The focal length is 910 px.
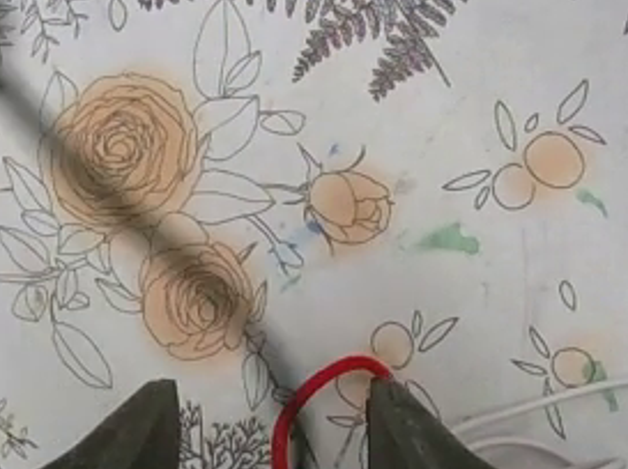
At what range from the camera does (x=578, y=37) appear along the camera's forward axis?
0.195 metres

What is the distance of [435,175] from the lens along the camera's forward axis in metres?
0.196

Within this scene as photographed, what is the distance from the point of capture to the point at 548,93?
194 mm

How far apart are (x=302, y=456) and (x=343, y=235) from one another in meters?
0.048

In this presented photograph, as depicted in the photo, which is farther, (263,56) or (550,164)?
(263,56)

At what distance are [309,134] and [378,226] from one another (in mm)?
27

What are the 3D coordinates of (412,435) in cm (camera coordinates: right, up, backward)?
(1.2, -2.5, -11.3)

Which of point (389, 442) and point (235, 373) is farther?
point (235, 373)

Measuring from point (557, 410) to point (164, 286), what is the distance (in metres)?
0.089

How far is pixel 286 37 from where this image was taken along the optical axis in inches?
8.29

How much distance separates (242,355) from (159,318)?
0.022 m

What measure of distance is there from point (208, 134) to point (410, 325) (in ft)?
0.212

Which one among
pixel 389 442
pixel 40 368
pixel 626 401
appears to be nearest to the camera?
pixel 389 442

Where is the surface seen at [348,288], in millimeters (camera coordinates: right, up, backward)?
(7, -12, -195)

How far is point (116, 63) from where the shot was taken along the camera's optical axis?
8.64 inches

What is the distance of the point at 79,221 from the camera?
8.37 inches

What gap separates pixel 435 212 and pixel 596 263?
34mm

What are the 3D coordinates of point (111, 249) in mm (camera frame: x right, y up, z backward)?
(-47, -4, -209)

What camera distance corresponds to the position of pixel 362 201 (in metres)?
0.198

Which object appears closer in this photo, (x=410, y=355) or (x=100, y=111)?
(x=410, y=355)

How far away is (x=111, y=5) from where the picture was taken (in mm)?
223

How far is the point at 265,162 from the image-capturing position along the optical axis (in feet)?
0.673

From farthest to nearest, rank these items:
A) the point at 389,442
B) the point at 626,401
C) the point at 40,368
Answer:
the point at 40,368
the point at 626,401
the point at 389,442
